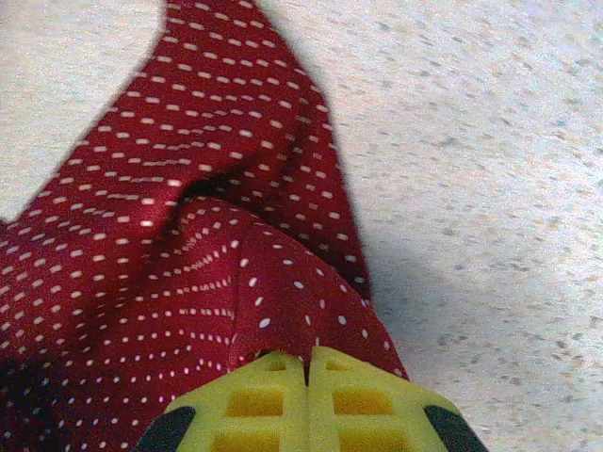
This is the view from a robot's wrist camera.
> Determine the additional camera distance of the spot at column 301, row 107 over the spot at column 214, row 248. Use metres. Number only.
0.04
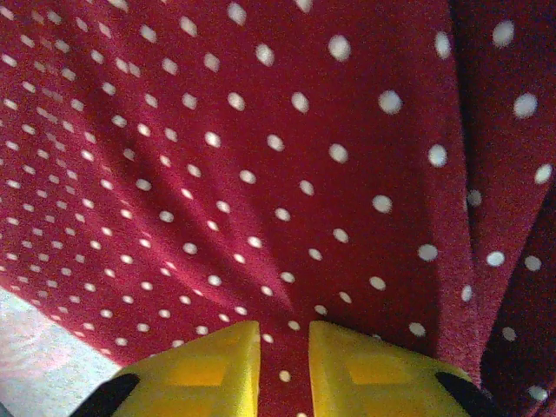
> Determine the additional camera distance of the spot at column 161, row 112 over the spot at column 130, row 385. Use metres. Number only.
0.03
